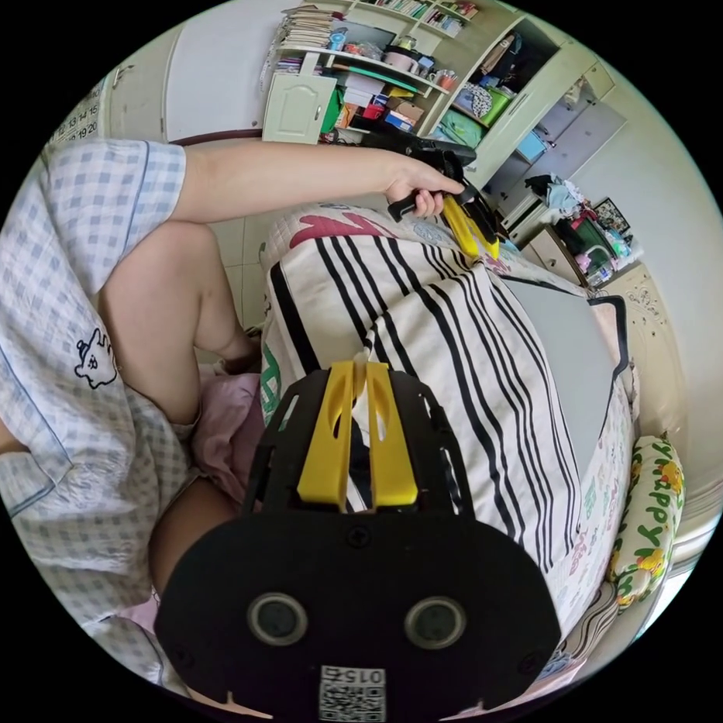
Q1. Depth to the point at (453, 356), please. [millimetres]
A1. 206 millimeters.

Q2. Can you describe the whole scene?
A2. A person in light blue and white checked clothing is using black and yellow hand-held grippers over a bed, where a white cloth with black stripes is spread out. Behind the bed are shelves and a desk full of books, boxes and other items. A yellow, green and white patterned cushion lies on the right.

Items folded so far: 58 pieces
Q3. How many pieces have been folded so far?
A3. So far, 58 pieces have been folded.

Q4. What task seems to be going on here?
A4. Folding or spreading out striped fabric

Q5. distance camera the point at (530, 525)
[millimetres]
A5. 177 millimeters.

